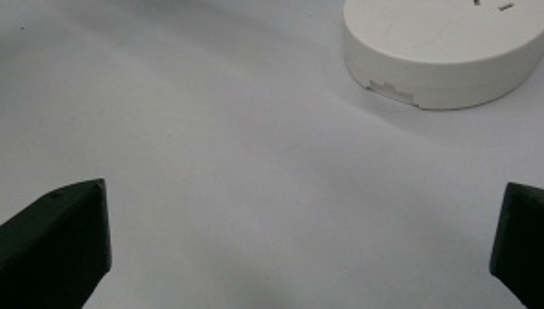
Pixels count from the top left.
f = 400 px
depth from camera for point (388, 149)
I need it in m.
Approximately 0.192 meters.
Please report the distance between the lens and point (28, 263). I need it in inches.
It's about 2.6 inches away.
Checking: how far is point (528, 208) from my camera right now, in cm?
7.5 centimeters from the camera.
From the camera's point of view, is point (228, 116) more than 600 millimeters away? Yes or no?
no
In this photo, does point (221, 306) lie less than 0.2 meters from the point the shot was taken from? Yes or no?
yes
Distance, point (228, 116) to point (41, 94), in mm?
It comes to 152 millimeters.
